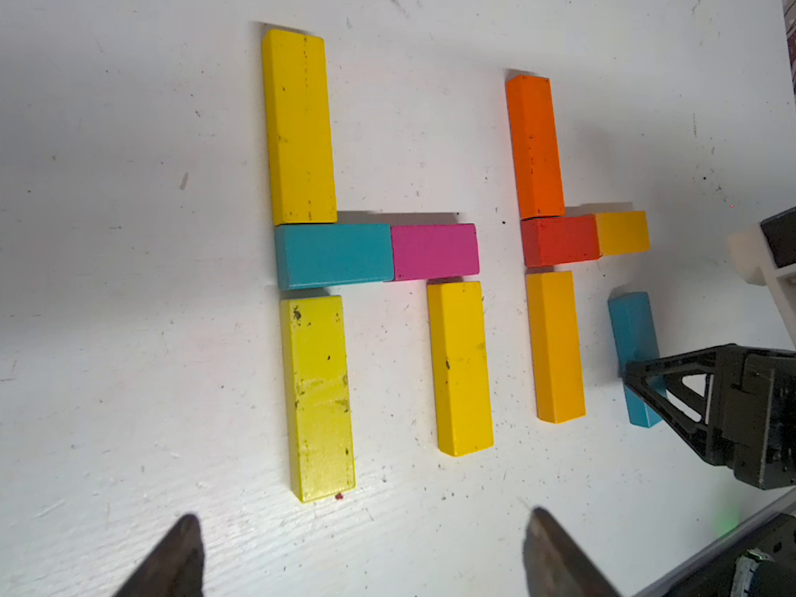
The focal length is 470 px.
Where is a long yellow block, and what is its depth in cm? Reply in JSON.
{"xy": [453, 299], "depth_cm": 26.5}
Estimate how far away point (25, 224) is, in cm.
18.7
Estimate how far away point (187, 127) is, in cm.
21.9
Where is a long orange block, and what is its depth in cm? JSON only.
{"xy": [528, 88], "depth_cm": 31.2}
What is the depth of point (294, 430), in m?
0.22
